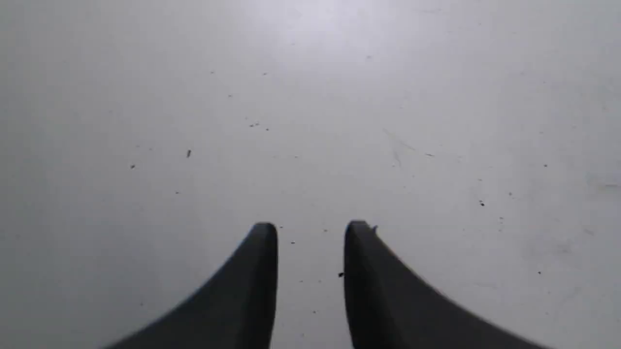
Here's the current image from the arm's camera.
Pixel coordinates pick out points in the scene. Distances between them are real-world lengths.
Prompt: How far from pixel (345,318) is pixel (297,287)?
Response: 0.030 metres

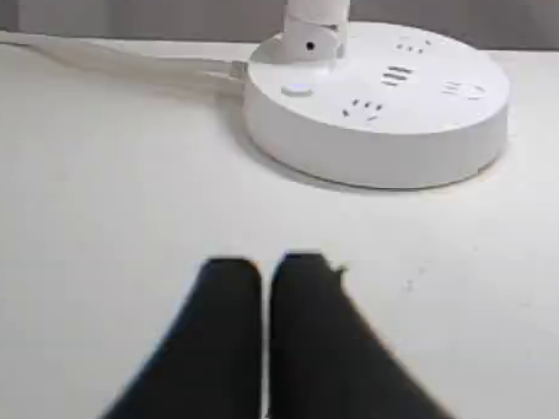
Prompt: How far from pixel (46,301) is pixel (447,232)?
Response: 0.189 metres

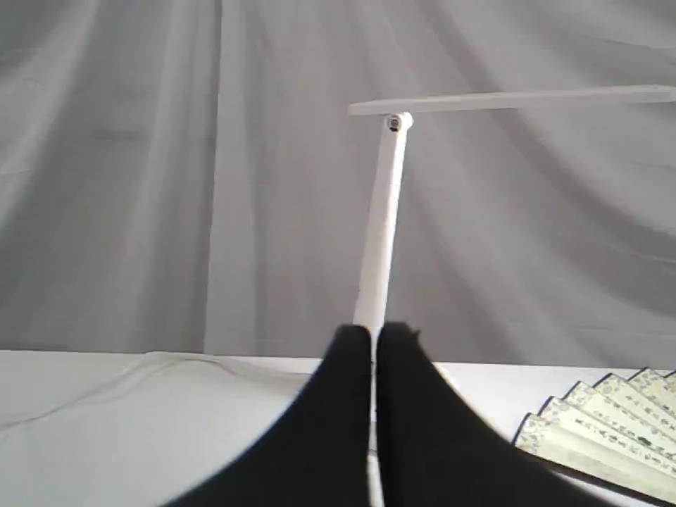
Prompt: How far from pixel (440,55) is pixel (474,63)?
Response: 0.087 metres

